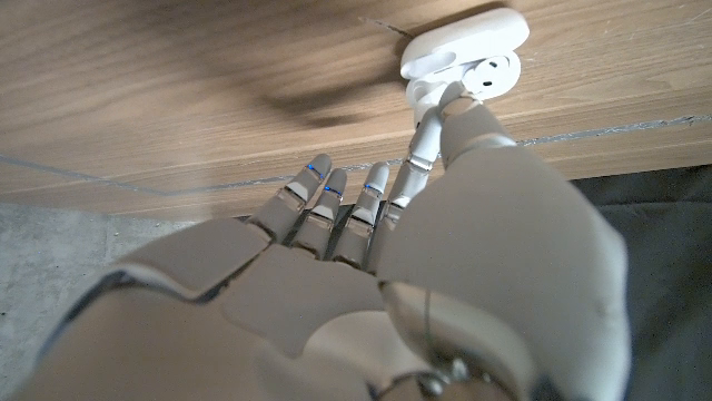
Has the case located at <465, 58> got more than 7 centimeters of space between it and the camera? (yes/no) yes
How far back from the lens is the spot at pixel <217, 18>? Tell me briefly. Somewhere near 11.3 centimeters.
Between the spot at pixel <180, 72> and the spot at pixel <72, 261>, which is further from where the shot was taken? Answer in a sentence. The more distant is the spot at pixel <72, 261>.
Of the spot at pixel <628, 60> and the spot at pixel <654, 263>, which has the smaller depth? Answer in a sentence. The spot at pixel <628, 60> is closer.
